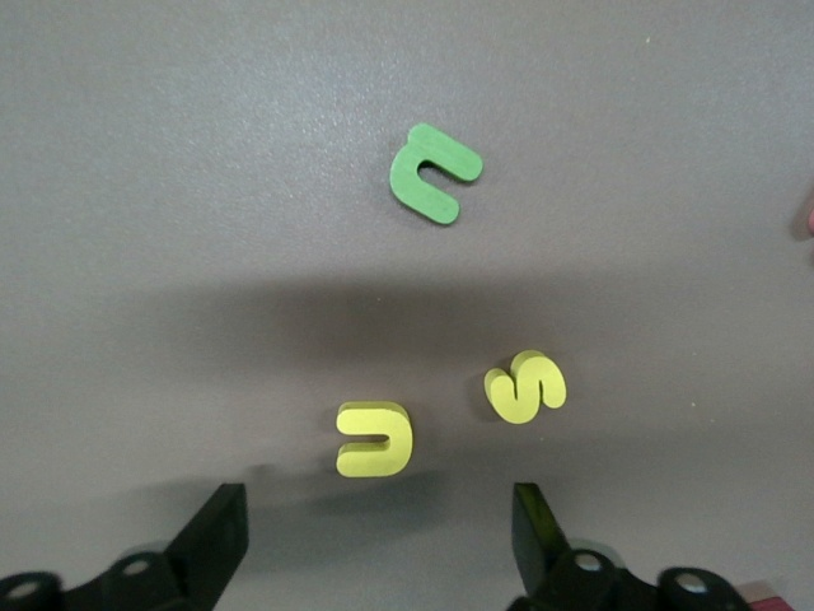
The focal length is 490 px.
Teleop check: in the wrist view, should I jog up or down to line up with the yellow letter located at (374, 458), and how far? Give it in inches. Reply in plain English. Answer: Go 0.6 in up.
